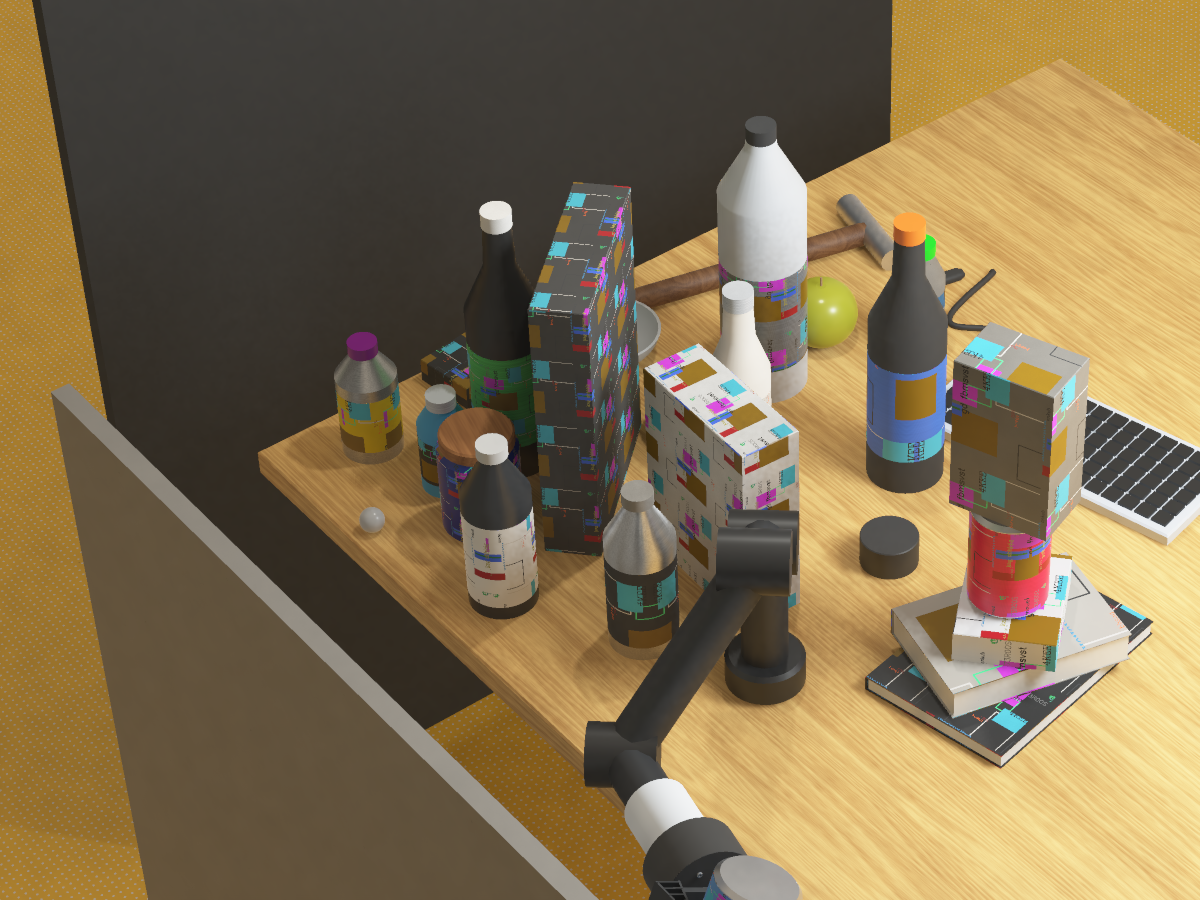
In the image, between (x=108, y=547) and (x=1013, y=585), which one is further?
(x=108, y=547)

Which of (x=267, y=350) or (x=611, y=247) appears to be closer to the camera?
(x=611, y=247)

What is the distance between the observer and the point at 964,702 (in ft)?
9.961

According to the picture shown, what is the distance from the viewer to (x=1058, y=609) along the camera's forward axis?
3.050 meters

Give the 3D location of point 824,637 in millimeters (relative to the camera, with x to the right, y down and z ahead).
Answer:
(209, 175, 3152)

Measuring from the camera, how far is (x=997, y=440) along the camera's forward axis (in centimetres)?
291.8

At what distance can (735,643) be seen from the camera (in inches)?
122.05

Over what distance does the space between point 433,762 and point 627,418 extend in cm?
61.1

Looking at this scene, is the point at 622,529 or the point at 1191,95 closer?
the point at 622,529

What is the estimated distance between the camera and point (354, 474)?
3.358 metres

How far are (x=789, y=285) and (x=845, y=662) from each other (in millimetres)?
413

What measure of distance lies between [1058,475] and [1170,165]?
2.850ft

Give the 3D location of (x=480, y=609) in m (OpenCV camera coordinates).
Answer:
(-0.113, 0.150, 3.191)

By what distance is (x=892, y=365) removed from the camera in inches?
126.03

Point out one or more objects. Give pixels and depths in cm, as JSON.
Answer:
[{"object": "ball", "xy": [372, 519], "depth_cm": 327.4}]

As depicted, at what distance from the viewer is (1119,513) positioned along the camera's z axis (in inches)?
127.80

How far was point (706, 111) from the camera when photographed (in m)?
4.005

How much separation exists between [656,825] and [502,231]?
2.158 ft
